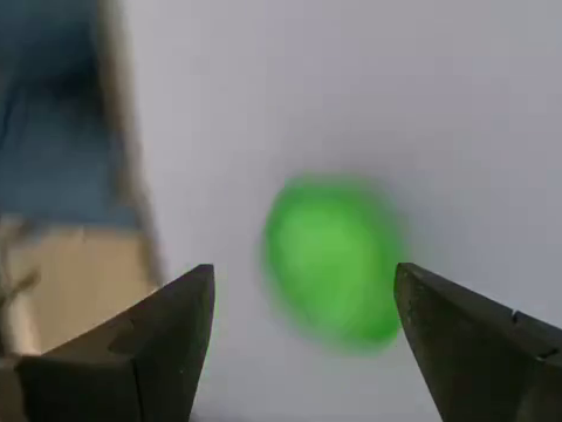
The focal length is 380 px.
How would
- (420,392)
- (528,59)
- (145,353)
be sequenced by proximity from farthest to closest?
1. (420,392)
2. (528,59)
3. (145,353)

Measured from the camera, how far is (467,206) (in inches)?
7.69

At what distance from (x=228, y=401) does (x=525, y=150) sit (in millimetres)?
243

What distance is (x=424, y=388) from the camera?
218 millimetres

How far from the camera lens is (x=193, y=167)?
0.827 feet

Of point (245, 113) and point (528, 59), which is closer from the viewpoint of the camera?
point (528, 59)

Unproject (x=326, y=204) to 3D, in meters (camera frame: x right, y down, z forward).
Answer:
(0.021, -0.003, 0.180)

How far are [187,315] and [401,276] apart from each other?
0.06 meters

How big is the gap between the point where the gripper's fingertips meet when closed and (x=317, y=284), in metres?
0.07

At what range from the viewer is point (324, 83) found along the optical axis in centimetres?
21.2

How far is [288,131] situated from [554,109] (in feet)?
0.42

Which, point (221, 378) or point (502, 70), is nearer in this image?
point (502, 70)

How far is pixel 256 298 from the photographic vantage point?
0.25m

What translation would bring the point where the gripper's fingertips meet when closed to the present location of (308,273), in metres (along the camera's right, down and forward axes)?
(0.006, 0.010, 0.068)

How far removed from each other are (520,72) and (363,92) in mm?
72

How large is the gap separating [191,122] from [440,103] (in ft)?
0.49

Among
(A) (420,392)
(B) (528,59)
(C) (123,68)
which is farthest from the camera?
(C) (123,68)

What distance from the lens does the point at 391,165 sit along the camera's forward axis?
8.10 inches

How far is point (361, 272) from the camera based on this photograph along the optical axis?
0.574ft

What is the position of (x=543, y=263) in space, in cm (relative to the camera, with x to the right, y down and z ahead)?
(12.6, 2.5, 18.6)

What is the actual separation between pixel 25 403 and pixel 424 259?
200mm

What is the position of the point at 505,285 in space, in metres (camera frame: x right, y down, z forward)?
(0.113, 0.037, 0.194)

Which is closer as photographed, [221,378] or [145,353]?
[145,353]

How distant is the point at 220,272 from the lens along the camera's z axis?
0.26 m

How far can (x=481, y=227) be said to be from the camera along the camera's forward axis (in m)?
0.19

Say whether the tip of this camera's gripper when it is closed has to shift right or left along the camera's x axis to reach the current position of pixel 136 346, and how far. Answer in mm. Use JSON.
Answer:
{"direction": "left", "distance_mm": 30}

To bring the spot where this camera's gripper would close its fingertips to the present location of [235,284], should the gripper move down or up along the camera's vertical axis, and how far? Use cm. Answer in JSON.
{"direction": "down", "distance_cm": 3.0}
